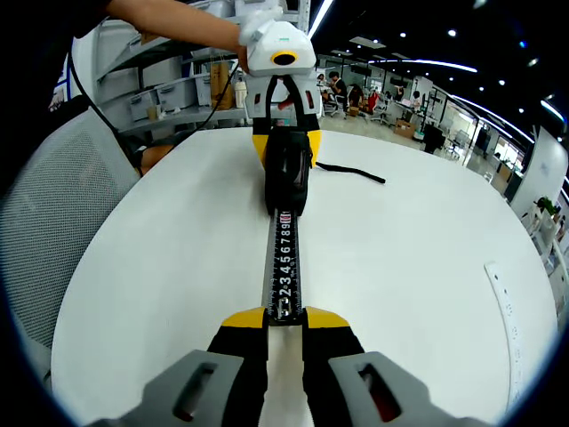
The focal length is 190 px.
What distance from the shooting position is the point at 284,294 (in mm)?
129

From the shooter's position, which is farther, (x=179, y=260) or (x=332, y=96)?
(x=332, y=96)

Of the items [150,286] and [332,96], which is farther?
[332,96]

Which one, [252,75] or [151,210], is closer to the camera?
[252,75]

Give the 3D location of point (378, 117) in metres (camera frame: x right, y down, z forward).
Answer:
(2.341, -2.628, 3.915)

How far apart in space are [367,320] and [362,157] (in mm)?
318

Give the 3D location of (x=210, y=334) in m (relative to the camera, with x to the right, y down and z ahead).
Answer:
(-0.056, 0.084, 0.111)

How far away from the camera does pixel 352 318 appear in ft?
0.415

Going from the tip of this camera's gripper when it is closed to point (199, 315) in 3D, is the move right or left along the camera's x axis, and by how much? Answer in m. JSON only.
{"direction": "left", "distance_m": 0.072}

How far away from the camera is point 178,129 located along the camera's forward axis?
1.603 metres

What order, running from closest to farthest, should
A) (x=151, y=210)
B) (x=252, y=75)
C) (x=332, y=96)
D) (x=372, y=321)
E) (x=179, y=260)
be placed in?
(x=372, y=321), (x=179, y=260), (x=252, y=75), (x=151, y=210), (x=332, y=96)

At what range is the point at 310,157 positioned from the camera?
7.99 inches

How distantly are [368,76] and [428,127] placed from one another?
238.2 centimetres

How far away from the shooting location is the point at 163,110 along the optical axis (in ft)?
3.263

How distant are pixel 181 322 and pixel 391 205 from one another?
277 mm

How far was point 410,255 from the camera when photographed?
0.566ft

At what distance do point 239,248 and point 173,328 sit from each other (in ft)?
0.314

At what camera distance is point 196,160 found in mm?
310

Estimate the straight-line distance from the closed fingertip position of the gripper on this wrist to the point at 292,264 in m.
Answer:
0.034

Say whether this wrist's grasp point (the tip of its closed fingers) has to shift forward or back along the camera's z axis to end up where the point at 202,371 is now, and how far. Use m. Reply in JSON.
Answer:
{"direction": "back", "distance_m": 0.078}

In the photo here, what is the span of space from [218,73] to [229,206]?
96.4 centimetres

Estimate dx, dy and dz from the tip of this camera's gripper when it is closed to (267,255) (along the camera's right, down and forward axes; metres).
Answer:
(-0.022, -0.029, 0.042)

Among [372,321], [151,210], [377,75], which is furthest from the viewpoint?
[377,75]

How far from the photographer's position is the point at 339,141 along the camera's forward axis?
1.333ft

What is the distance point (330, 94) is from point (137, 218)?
4.331 meters

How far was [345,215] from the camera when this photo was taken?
0.702 ft

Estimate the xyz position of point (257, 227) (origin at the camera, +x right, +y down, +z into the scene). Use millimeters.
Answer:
(-31, 8, 193)
